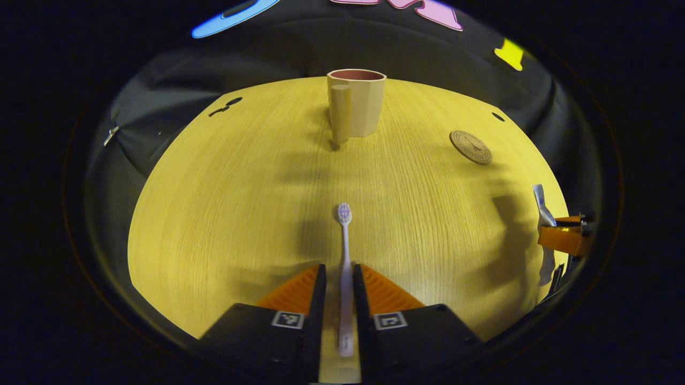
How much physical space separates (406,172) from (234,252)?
0.222 metres

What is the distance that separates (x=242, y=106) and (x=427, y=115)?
16.62 inches

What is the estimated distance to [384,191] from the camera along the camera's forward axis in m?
0.183

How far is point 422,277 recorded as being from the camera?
0.131m

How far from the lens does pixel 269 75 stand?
0.373 metres

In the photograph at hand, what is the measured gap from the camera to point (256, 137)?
0.782 ft

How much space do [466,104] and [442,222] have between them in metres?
0.462

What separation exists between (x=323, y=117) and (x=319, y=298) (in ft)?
0.929

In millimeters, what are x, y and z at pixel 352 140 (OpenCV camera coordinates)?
(17, -88, 227)

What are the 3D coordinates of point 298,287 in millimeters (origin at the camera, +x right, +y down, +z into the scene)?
(-29, 70, 98)

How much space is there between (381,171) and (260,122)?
0.238 meters

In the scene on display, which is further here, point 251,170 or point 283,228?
point 251,170

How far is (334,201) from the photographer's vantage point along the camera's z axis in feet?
0.579

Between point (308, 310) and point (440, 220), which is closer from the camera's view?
point (308, 310)

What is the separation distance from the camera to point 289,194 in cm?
18.1

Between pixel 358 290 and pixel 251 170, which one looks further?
pixel 251 170

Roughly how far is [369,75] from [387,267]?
0.896 feet

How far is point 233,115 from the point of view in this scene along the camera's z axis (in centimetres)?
29.1

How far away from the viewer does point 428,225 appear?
0.527 feet

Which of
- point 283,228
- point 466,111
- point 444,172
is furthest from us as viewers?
point 466,111

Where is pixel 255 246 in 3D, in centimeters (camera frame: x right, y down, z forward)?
(-8.6, 5.7, 15.0)

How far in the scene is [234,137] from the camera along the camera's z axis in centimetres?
24.3

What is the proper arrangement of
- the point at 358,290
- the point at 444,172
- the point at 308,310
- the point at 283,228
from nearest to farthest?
1. the point at 308,310
2. the point at 358,290
3. the point at 283,228
4. the point at 444,172
